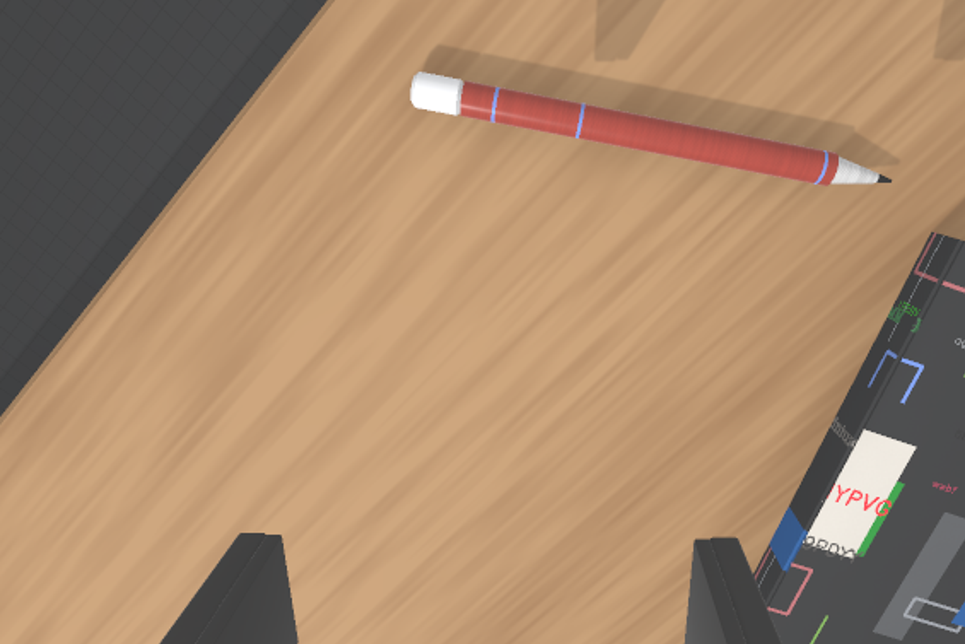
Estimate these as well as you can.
Operator: Measure the gap from the fingertips to the book at column 948, row 525. Reply in plain English.
Robot: From the fingertips, the distance to the book at column 948, row 525 comes to 152 millimetres.
Operator: In the image from the wrist camera, what shift lines the gripper up on the pen at column 636, row 132? Reply in plain English.
Robot: Getting the TCP in line with the pen at column 636, row 132 takes 30 millimetres to the right and 67 millimetres up.
Operator: Relative to my fingertips, how far to the side is point column 463, row 450? Reply in plain English.
Robot: In the left-right direction, point column 463, row 450 is displaced from the claw by 17 millimetres to the left.
Operator: To center the gripper on point column 395, row 467, go left or right? Reply in plain English.
Robot: The side of the gripper that point column 395, row 467 is on is the left.
Operator: how far forward must the claw go to be level with the pen at column 636, row 132
Reply in plain English.
Robot: The approach depth from the fingertips to the pen at column 636, row 132 is about 85 millimetres.
Operator: how far from point column 591, row 475 are the gripper tips right now
Reply in plain English.
Robot: From the fingertips, the distance to point column 591, row 475 comes to 99 millimetres.
